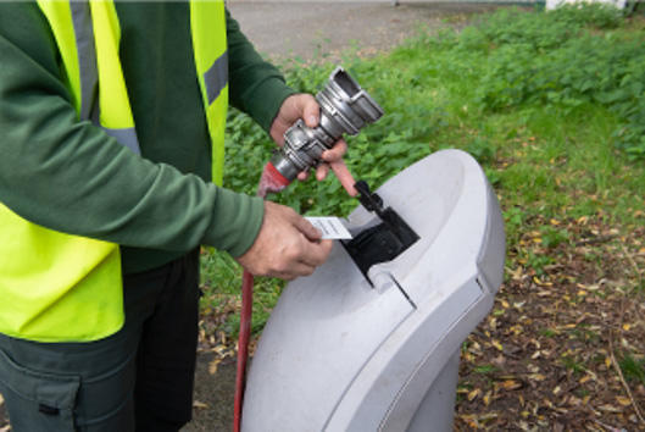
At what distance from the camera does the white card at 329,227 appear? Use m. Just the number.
1.58
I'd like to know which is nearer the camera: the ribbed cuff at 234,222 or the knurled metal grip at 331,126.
ribbed cuff
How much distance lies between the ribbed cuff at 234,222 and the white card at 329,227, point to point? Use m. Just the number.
0.23
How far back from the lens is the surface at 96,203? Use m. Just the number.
1.35
